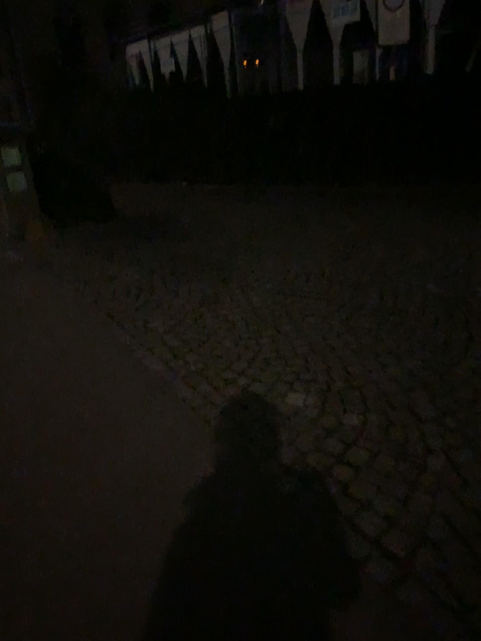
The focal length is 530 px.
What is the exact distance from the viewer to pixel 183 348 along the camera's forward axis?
2908 millimetres

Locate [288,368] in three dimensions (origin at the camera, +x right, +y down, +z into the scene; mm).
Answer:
(243, 272, 2650)

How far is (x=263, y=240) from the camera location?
485cm

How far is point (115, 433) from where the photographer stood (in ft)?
7.34

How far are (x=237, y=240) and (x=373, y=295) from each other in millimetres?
1773

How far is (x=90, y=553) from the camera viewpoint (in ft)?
5.54

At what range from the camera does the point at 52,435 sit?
227 centimetres

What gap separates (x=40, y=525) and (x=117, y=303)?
6.32 ft

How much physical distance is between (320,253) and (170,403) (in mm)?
2399

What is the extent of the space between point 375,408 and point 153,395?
39.8 inches

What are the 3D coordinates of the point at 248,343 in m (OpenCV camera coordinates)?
(0.05, 0.16, 2.92)

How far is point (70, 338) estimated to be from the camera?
3119 millimetres

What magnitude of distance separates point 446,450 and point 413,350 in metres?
0.80

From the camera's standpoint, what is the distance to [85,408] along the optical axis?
2428 millimetres

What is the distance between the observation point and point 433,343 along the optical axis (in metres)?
2.79

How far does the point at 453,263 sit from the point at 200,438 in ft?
8.64

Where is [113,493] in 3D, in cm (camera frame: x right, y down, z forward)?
(-46, 65, 192)

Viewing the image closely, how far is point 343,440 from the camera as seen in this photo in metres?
2.12
